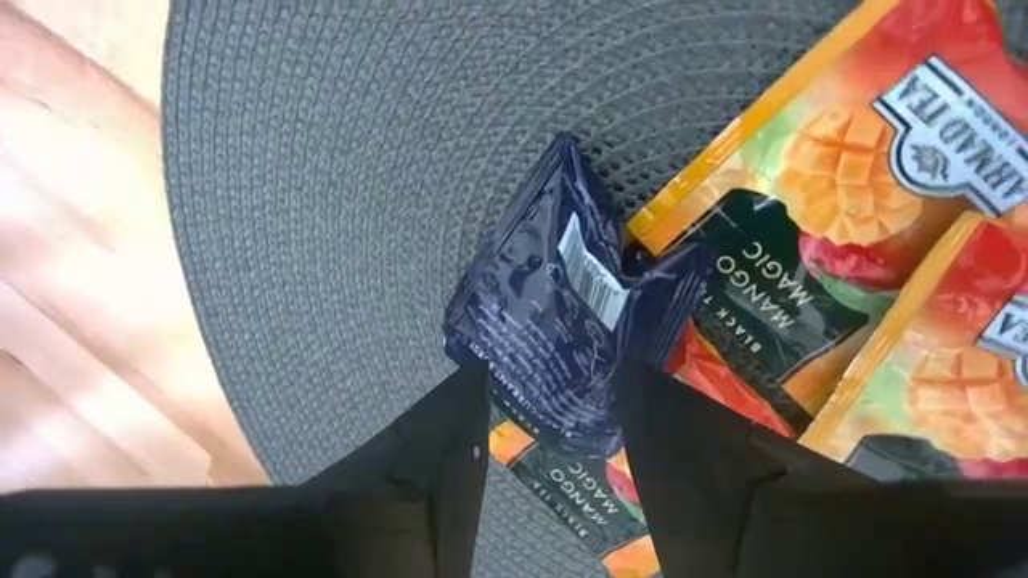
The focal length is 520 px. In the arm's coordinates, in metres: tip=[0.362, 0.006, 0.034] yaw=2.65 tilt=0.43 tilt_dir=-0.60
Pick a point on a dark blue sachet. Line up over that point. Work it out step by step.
Dark blue sachet: pixel (554, 305)
Where the gripper would land: (584, 350)
Offset right in the image ≈ -0.010 m
Offset up in the image ≈ 0.008 m
Image right, in the arm's axes = (cos(yaw), sin(yaw)) = (cos(2.65), sin(2.65)) = (-0.882, 0.472)
Image up, in the arm's axes = (-sin(yaw), cos(yaw)) = (-0.472, -0.882)
Move = offset right × image right + offset up × image up = -0.010 × (-0.882, 0.472) + 0.008 × (-0.472, -0.882) = (0.005, -0.012) m
Target = tip + move = (0.362, 0.006) + (0.005, -0.012) = (0.367, -0.006) m
Length of the move = √(0.005² + (-0.012)²) = 0.013 m
Lined up before the move (within 0.02 m)? 0.013 < 0.02, so yes
